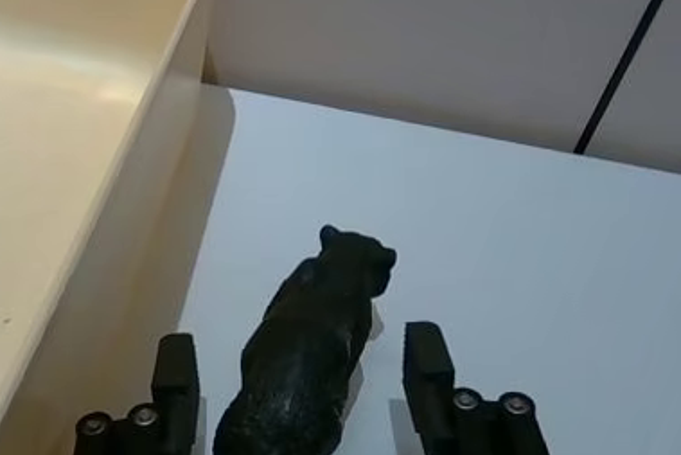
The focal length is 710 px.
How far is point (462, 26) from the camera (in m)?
0.29
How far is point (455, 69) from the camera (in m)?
0.30
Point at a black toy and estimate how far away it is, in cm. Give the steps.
Position in the image: (302, 356)
Edges: (240, 355), (348, 391)
Size in the image = sqrt((348 - 240)^2 + (391 - 355)^2) = 114 px
True size: about 2.7 cm
Distance from the camera = focal length * true size / size in the image = 710 * 2.7 / 114 = 16.8 cm
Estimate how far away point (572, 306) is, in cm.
24.2
